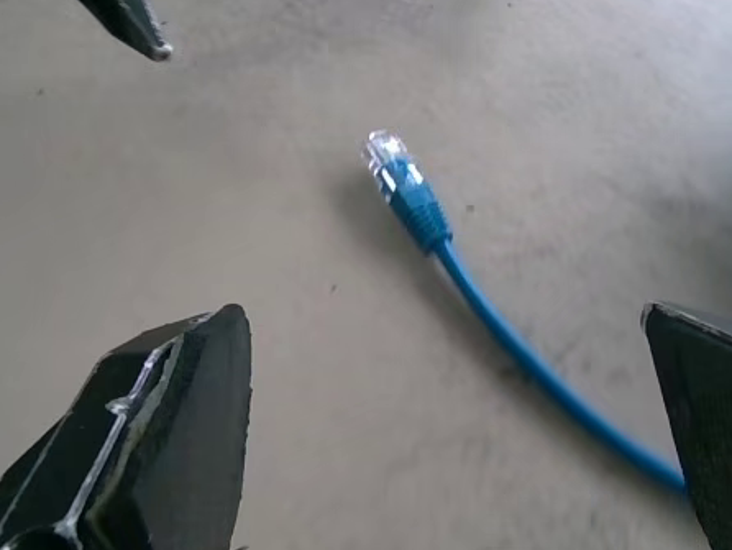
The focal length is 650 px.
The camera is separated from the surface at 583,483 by 152 millimeters.
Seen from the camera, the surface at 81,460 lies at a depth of 62 millimeters.
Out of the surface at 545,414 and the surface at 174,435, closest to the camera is the surface at 174,435.
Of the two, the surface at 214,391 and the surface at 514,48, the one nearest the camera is the surface at 214,391.
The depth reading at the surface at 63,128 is 213 millimeters.
